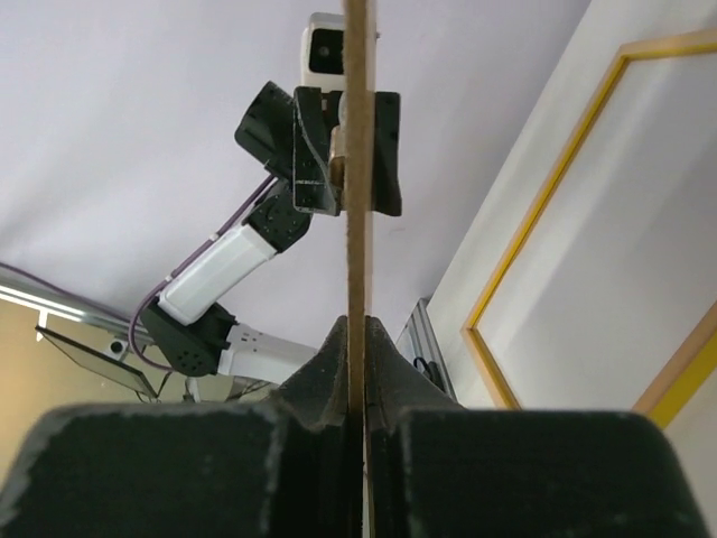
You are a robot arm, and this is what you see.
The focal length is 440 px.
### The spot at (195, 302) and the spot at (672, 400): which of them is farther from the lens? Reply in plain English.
The spot at (195, 302), it's more distant.

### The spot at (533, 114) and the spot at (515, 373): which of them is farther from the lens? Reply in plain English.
The spot at (533, 114), it's more distant.

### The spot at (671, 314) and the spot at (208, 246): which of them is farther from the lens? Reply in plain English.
The spot at (208, 246), it's more distant.

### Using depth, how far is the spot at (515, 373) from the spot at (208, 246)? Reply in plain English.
I'd say 15.9 inches.

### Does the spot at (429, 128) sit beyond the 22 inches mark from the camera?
Yes

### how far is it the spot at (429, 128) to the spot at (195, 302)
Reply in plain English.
approx 20.3 inches

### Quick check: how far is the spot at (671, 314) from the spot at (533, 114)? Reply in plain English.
Around 19.6 inches.

